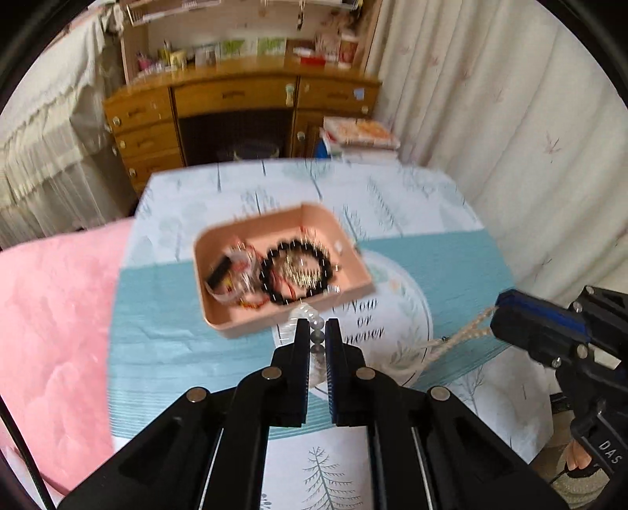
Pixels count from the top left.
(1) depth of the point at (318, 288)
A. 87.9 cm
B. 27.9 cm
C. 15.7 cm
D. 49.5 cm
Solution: B
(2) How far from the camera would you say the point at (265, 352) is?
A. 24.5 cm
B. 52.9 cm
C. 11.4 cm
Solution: A
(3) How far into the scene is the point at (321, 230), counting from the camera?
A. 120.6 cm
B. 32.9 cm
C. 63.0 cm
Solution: B
